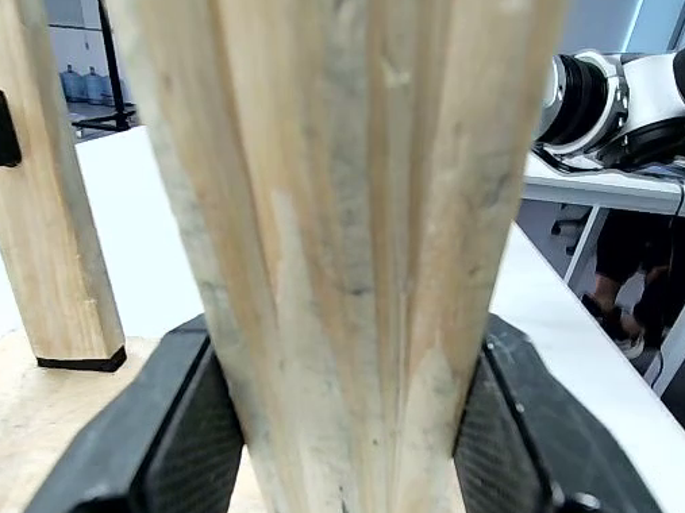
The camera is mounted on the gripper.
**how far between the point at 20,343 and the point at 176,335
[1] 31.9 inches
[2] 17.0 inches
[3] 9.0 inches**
3

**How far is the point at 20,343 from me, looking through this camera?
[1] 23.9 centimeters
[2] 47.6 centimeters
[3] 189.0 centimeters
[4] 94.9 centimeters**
1

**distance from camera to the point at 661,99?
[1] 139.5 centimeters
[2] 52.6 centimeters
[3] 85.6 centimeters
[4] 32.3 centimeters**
4

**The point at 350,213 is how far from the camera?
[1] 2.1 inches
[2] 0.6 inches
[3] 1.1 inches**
1

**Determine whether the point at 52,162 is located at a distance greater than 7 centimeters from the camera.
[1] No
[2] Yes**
2

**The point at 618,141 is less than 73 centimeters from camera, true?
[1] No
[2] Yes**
2

